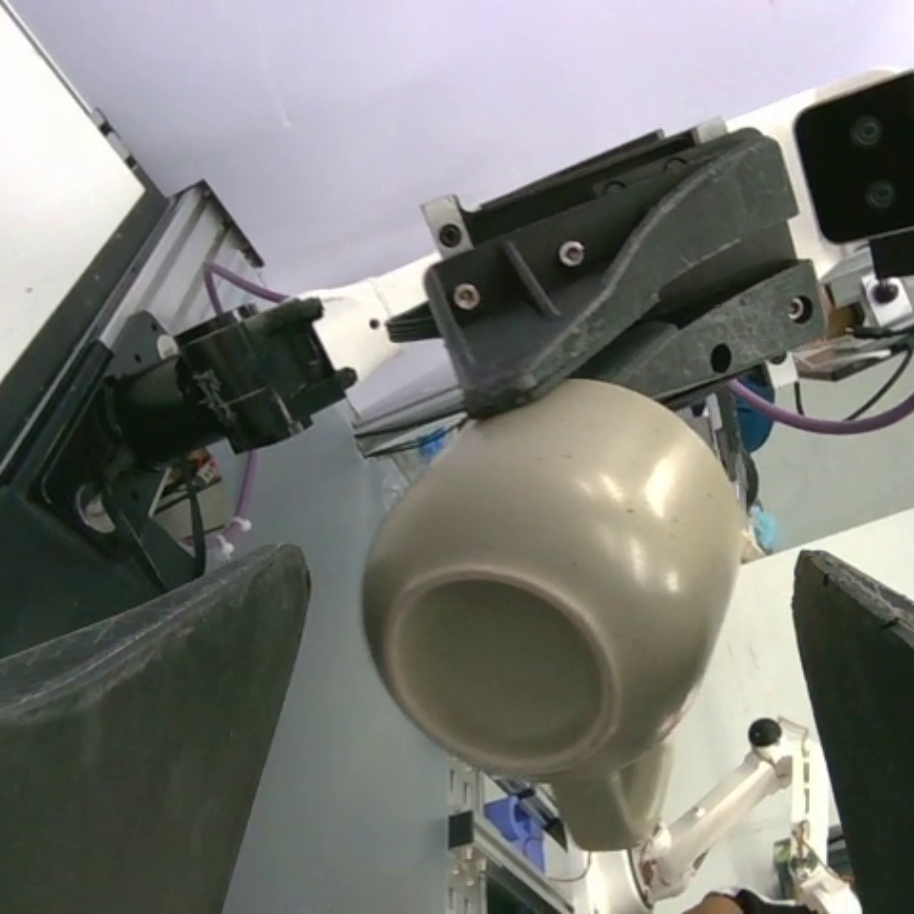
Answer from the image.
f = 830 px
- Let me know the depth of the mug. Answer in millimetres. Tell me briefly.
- About 120 mm.
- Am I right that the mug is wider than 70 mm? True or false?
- False.
